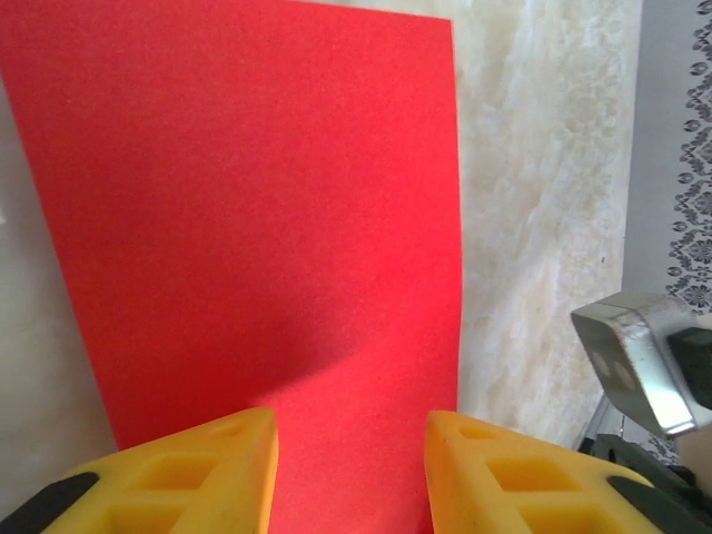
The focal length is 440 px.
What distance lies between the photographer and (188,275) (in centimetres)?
9.9

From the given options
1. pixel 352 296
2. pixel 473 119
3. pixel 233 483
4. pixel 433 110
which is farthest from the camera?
pixel 473 119

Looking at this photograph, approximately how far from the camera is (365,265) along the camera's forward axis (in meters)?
0.144

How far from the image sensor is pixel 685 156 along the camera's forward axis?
0.473m

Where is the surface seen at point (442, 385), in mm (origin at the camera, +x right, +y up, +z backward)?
(42, -51, -195)

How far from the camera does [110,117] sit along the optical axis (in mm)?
83

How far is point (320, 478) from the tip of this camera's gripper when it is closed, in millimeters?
60

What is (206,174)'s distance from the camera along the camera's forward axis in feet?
0.325

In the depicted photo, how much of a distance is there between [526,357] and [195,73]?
26.8 centimetres

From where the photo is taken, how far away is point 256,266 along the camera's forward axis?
0.112m

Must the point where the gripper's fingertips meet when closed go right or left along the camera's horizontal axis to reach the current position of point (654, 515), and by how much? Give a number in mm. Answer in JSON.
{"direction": "right", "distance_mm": 38}

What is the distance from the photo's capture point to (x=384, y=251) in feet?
0.494

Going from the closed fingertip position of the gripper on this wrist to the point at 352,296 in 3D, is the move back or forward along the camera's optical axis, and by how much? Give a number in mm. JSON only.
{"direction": "forward", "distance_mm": 47}

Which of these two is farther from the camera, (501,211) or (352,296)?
(501,211)

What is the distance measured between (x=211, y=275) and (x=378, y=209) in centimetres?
6.3

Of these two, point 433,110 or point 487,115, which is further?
point 487,115

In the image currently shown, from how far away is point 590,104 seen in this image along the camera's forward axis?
0.329 m

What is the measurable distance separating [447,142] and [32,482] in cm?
16.4

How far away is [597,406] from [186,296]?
0.542 meters

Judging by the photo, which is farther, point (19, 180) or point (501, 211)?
point (501, 211)

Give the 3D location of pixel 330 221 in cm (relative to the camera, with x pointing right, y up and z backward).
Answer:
(-0.5, 1.4, -13.0)

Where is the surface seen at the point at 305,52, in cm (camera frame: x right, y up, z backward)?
(-1.2, 5.8, -11.6)

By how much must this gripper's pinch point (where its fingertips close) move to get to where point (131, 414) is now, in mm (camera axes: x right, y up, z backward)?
(-48, 3, 0)

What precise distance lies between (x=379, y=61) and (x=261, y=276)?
7.9 cm

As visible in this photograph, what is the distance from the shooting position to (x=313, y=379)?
0.435 ft

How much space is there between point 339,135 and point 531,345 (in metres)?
0.226

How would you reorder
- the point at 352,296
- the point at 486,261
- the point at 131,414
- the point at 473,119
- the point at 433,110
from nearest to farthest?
1. the point at 131,414
2. the point at 352,296
3. the point at 433,110
4. the point at 473,119
5. the point at 486,261
